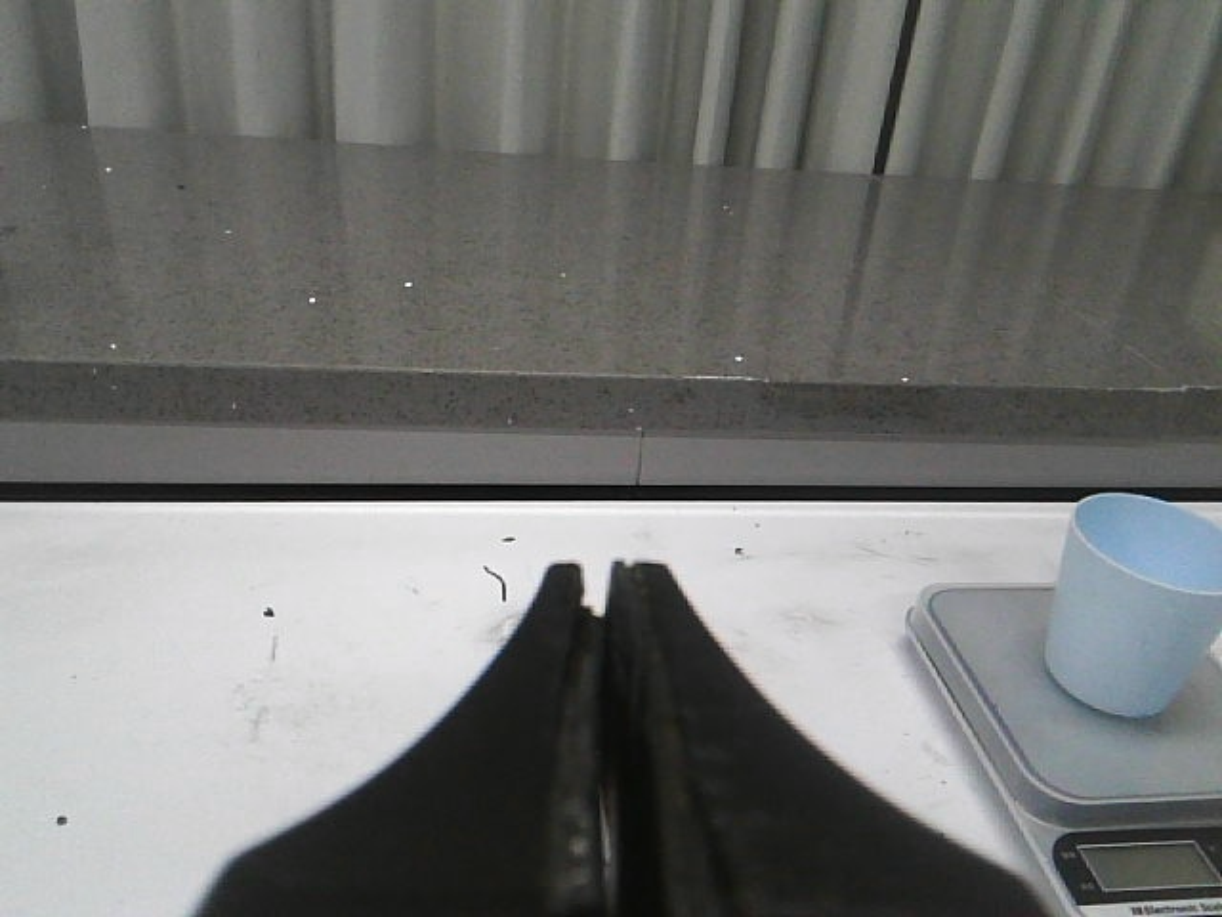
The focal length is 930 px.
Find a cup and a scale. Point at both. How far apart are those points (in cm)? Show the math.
Cup: pixel (1135, 621), depth ≈ 40.5 cm
Scale: pixel (1114, 801), depth ≈ 39.6 cm
Difference across the image ≈ 7.5 cm
Depth difference = 40.5 - 39.6 = 0.9 cm
Straight-line distance = √(difference across the image² + depth difference²) = √(7.5² + 0.9²) = 7.6 cm
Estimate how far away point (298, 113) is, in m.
1.094
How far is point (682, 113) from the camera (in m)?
1.141
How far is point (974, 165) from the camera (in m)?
1.189
